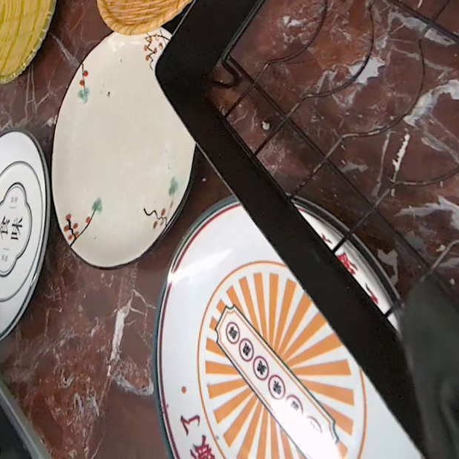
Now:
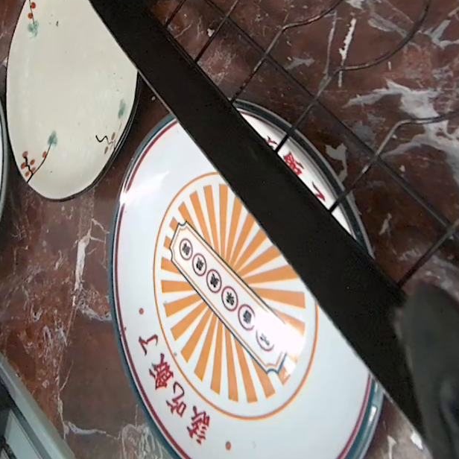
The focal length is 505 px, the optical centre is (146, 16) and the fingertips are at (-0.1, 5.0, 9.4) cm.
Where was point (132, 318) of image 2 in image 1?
[174, 396]
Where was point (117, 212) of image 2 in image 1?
[164, 288]
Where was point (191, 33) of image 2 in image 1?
[246, 123]
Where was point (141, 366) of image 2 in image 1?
[182, 445]
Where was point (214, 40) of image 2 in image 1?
[271, 135]
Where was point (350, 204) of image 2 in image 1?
[403, 311]
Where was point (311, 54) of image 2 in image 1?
[364, 160]
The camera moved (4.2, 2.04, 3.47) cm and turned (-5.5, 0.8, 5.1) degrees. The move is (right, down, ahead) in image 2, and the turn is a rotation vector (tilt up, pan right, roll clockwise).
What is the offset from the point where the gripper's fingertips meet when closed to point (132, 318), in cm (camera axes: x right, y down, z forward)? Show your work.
Match in image 1: (174, 396)
Lens distortion: small
With the camera's turn undone = (174, 396) rotated by (5.5, -0.8, -5.1) degrees = (195, 321)
Shift in x = 195 − 132 = 63 px
Pixels from centre = 195 − 146 = 49 px
Depth = (focal length × move right − pixels from centre × move ahead) ÷ shift = (505 × 4.2 − 49 × 3.47) ÷ 63 = (2121 − 170.03) ÷ 63 = 1950.97 ÷ 63 = 31.0 cm
Right of the camera ≈ -0.9 cm
Down from the camera ≈ 17.3 cm
Offset = (right, down, depth) − fingertips = (-0.9, 17.3, 31.0) − (-0.1, 5.0, 9.4) = (-0.8, 12.3, 21.6) cm
Between the fingers? no
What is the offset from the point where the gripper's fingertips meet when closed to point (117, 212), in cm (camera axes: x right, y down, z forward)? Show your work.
Match in image 1: (164, 288)
Lens distortion: small
With the camera's turn undone = (164, 288) rotated by (5.5, -0.8, -5.1) degrees = (177, 226)
Shift in x = 177 − 117 = 60 px
Pixels from centre = 177 − 146 = 31 px
Depth = (focal length × move right − pixels from centre × move ahead) ÷ shift = (505 × 4.2 − 31 × 3.47) ÷ 60 = (2121 − 107.57) ÷ 60 = 2013.43 ÷ 60 = 33.6 cm
Right of the camera ≈ -2.0 cm
Down from the camera ≈ 12.2 cm
Offset = (right, down, depth) − fingertips = (-2.0, 12.2, 33.6) − (-0.1, 5.0, 9.4) = (-1.9, 7.2, 24.2) cm
Between the fingers? no
